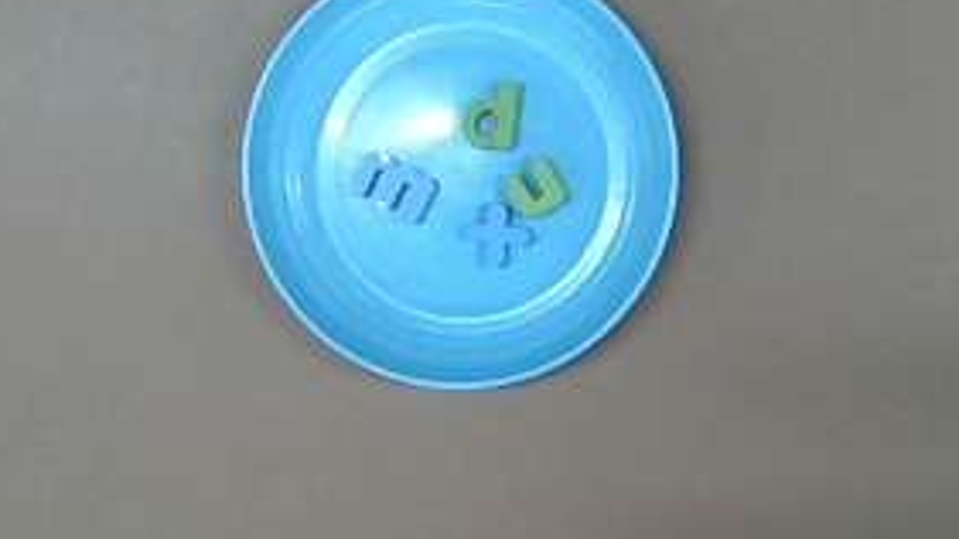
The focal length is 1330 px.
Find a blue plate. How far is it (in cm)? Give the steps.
Pixel: (459, 134)
Edges: (244, 168), (677, 168)
Size in the image = 677 - 244 = 433 px
Physical size: about 19.8 cm
Depth = focal length * physical size / size in the image = 1330 * 19.8 / 433 = 60.8 cm
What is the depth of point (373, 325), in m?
0.621
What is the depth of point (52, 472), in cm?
65.3
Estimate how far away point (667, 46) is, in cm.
61.3
